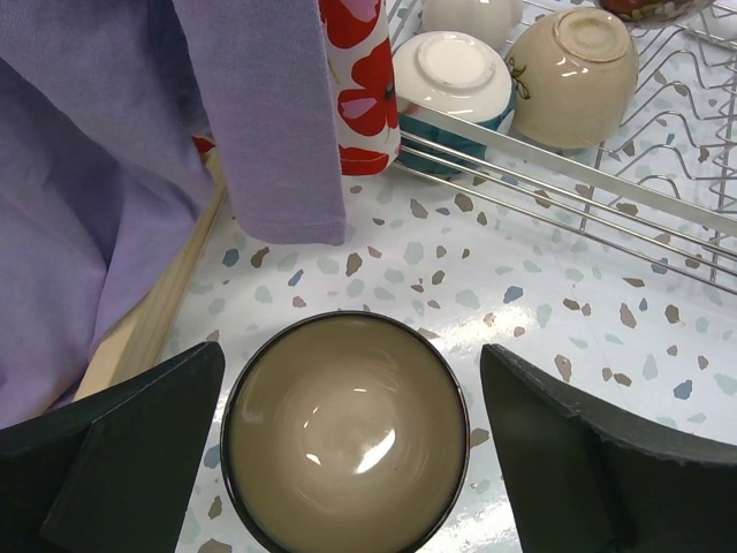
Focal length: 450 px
right of the claw: the dish rack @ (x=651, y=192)? Return a boolean.

true

Along the gripper's axis, how far is the dish rack ahead of the jaws?

0.136 m

